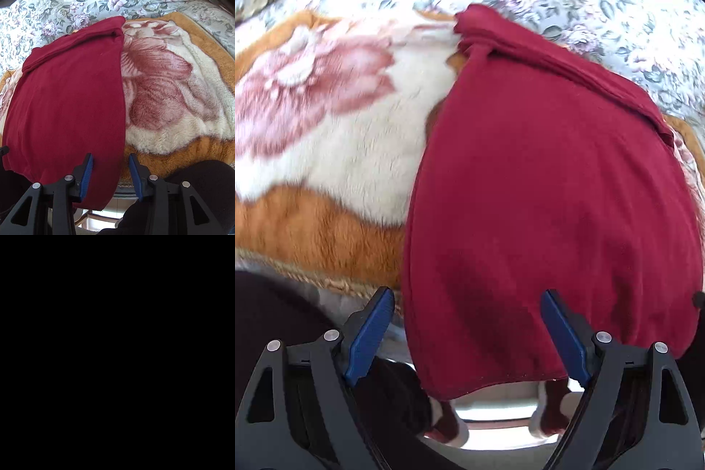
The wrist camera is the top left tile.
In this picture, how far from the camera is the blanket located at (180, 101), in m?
0.12 meters
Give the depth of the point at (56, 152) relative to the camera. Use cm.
13 centimeters
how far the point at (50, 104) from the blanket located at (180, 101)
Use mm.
197 millimeters
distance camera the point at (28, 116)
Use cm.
17 centimeters
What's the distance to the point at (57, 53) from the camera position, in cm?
24 centimeters
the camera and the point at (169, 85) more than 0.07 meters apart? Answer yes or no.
yes
